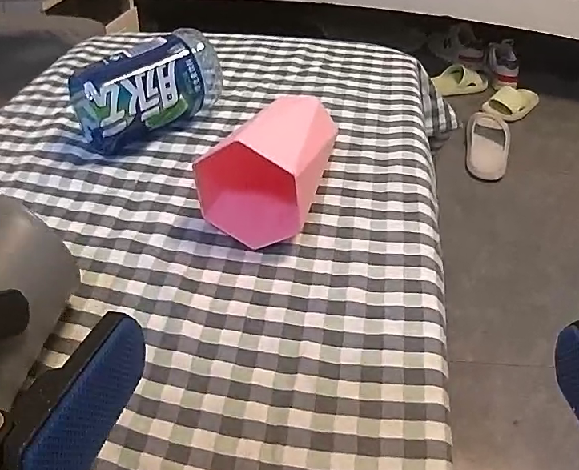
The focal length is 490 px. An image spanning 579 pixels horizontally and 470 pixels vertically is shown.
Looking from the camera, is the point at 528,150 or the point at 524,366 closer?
the point at 524,366

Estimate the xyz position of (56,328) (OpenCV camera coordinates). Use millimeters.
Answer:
(-127, 53, 245)

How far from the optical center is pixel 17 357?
18.9cm

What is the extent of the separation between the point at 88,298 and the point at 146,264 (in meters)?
0.040

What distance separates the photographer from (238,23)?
1729 mm

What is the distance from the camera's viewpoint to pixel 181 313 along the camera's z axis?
0.836ft

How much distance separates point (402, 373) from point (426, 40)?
1.697m

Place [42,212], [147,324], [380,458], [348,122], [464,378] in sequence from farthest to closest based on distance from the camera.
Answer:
[464,378], [348,122], [42,212], [147,324], [380,458]

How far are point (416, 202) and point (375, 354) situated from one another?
0.118 meters

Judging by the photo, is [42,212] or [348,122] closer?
[42,212]

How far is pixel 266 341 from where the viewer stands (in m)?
0.242

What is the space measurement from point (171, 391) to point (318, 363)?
0.234ft

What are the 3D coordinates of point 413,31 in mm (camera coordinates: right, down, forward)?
(447, -743, 1660)

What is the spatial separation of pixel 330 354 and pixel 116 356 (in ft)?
0.489

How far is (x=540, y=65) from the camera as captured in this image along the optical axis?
5.116ft

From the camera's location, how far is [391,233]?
0.295 meters

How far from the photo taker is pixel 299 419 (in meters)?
0.212

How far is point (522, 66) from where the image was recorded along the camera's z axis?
1559mm

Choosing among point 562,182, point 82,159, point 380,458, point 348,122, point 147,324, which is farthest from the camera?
point 562,182

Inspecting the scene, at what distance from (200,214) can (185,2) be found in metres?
1.624

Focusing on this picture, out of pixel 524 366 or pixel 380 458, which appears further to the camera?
pixel 524 366

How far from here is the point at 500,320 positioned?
84.8 centimetres

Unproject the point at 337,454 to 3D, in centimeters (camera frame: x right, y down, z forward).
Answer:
(1.8, 9.5, 19.9)
